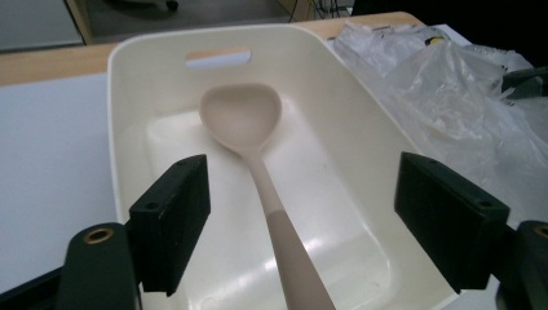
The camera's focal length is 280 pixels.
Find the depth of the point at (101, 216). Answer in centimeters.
24.3 cm from the camera.
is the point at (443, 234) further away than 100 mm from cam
No
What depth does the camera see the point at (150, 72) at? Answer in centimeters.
About 27.0 cm.
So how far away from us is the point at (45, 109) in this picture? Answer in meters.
Roughly 0.304 m from the viewpoint.
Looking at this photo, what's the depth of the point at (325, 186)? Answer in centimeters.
Estimated at 28.9 cm.
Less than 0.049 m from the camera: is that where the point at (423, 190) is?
No
